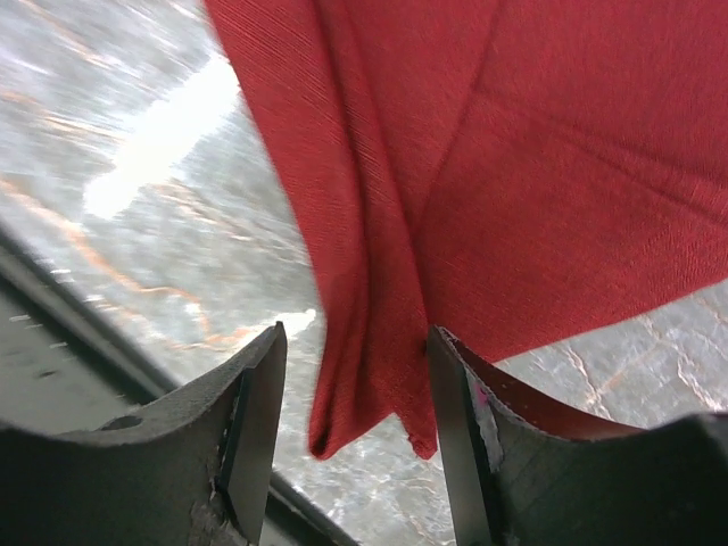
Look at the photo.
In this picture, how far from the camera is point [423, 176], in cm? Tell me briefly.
I'd say 17.3 cm.
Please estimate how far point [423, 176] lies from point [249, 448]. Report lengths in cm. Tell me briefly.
roughly 11.8 cm
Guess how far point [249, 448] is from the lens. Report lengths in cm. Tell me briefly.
Maybe 9.7 cm.
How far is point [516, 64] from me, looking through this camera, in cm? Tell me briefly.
Roughly 16.3 cm.
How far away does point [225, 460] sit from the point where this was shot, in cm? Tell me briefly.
Depth: 8.1 cm.
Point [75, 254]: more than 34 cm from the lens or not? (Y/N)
N
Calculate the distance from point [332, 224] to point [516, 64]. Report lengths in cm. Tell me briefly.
9.1 cm or so.
